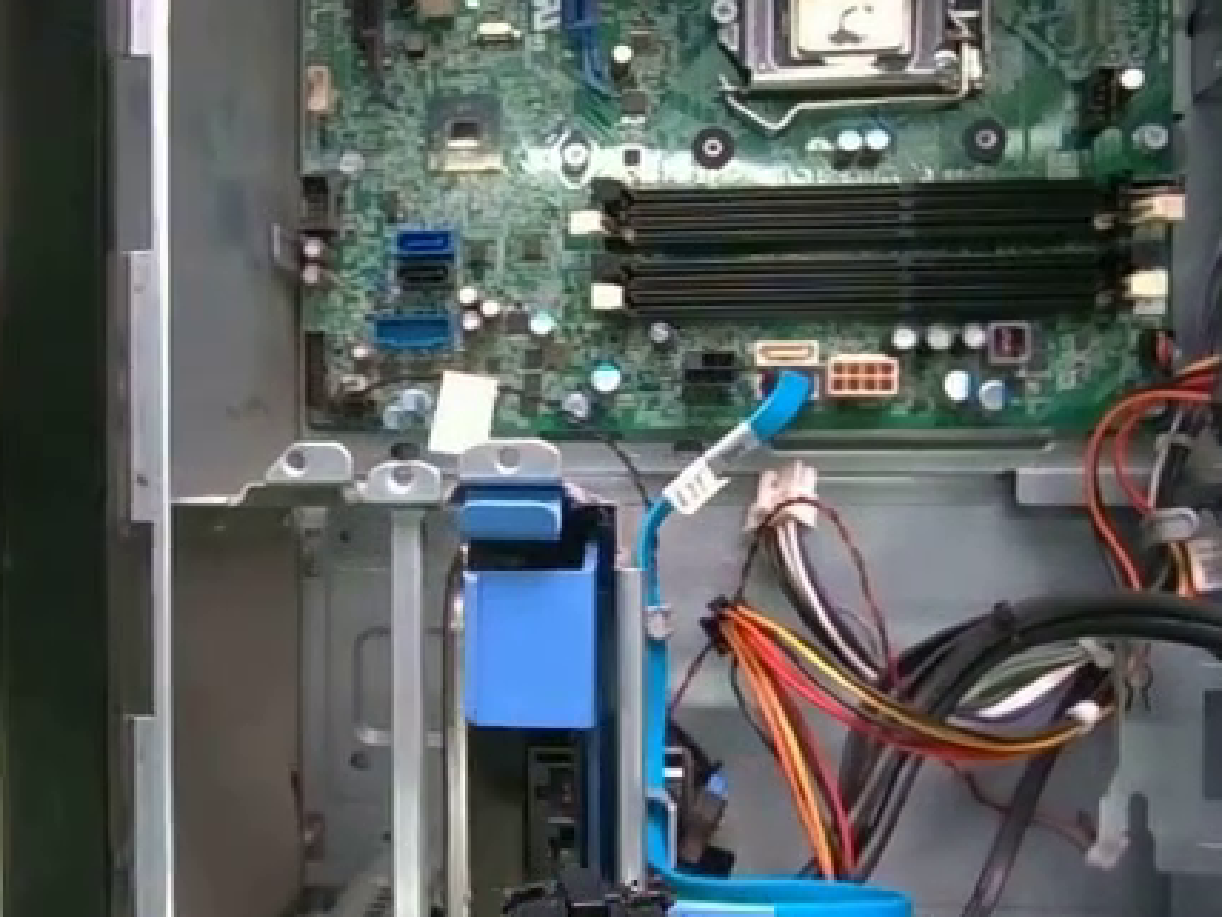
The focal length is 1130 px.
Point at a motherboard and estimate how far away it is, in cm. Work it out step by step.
Pixel: (692, 109)
Opposite edges: (306, 128), (1174, 128)
Apparent size = 1174 − 306 = 868 px
Real size ≈ 24.6 cm
Depth = focal length × real size / apparent size = 1130 × 24.6 / 868 = 32.0 cm
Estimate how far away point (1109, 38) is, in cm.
31.2
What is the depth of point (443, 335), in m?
0.33
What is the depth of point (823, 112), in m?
0.32
